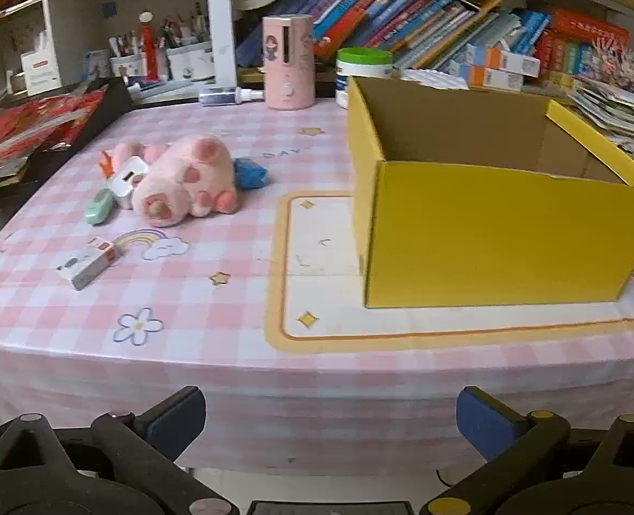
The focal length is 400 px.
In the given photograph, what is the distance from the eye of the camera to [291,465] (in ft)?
1.057

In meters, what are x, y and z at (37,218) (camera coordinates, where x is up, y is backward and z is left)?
(0.058, -0.426, 0.353)

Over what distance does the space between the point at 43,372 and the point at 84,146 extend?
1.523ft

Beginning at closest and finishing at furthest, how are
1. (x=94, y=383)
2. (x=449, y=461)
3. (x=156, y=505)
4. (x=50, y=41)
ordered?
(x=156, y=505), (x=94, y=383), (x=449, y=461), (x=50, y=41)

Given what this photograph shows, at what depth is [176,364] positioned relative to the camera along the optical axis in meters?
0.264

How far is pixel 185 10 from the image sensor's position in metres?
0.848

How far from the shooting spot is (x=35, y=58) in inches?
28.82

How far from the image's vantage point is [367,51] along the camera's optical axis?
63.4cm

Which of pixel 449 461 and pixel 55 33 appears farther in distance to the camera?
pixel 55 33

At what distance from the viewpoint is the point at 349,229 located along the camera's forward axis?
0.384 metres

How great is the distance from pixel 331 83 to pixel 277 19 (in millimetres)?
193

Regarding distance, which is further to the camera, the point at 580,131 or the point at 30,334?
the point at 580,131

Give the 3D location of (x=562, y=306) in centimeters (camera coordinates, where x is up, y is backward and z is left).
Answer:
(-3.8, -30.1, -21.0)

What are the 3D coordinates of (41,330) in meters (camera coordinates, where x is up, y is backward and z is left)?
(-0.056, -0.282, 0.233)

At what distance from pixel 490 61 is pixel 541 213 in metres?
0.603

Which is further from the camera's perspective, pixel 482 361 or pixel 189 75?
pixel 189 75

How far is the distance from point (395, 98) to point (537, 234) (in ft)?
0.754

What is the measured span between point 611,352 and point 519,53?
721 mm

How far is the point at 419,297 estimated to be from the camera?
296 millimetres

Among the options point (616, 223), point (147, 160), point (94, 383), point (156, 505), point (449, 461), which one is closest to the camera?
point (156, 505)

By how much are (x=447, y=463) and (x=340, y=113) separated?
54.6 cm

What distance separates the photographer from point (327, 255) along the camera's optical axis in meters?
0.353

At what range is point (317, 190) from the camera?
1.458ft
